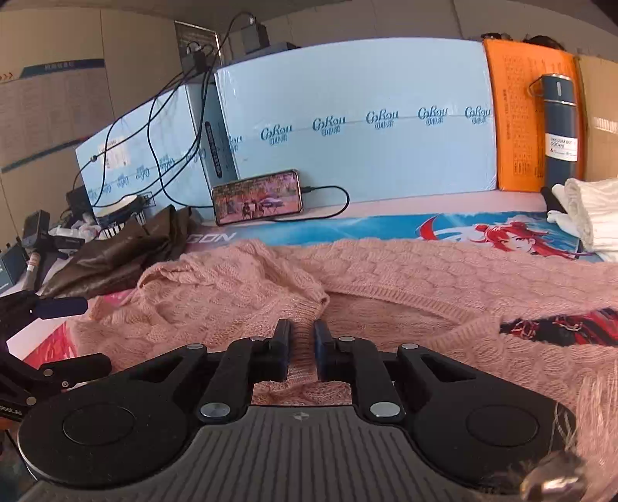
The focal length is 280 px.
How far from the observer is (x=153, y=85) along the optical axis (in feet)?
7.613

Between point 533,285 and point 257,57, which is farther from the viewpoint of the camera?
point 257,57

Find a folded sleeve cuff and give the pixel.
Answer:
(305,294)

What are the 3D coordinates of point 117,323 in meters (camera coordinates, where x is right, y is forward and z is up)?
(-0.166, 0.224, -0.061)

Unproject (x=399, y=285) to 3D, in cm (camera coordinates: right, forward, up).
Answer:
(8.1, 22.1, -2.3)

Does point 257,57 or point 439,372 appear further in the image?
point 257,57

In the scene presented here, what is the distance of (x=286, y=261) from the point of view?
27.1 cm

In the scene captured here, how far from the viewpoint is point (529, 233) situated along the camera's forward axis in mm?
269

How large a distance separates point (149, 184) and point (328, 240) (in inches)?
17.33

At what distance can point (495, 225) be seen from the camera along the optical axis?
0.998 ft

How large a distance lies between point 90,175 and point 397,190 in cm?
76.1

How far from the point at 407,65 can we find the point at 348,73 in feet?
0.316

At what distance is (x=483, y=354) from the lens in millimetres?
135

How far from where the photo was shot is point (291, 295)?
0.218m

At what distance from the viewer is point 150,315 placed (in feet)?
0.803

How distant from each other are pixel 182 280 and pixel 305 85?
33.8cm

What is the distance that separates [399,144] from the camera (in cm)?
41.7

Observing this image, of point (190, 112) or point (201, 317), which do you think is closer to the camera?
point (201, 317)
